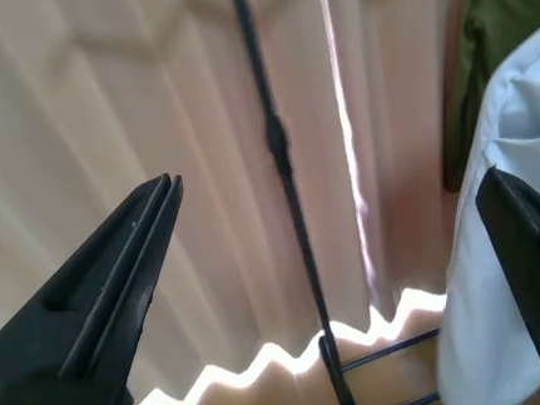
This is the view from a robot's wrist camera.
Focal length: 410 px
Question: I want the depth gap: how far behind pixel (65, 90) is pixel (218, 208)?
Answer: ~255 mm

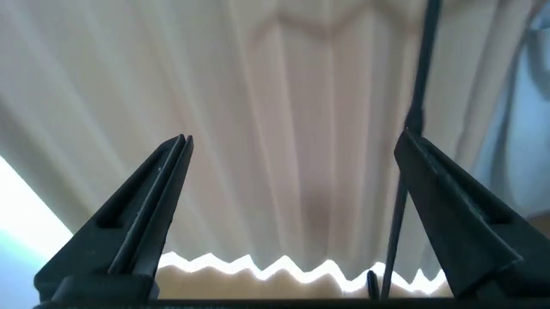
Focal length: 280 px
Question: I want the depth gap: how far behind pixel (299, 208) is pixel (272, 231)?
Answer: ~201 mm

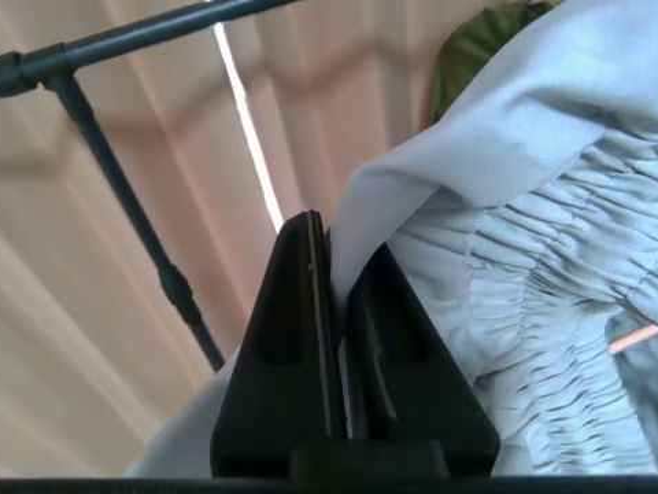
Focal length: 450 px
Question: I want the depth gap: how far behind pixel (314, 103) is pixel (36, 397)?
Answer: ~189 mm

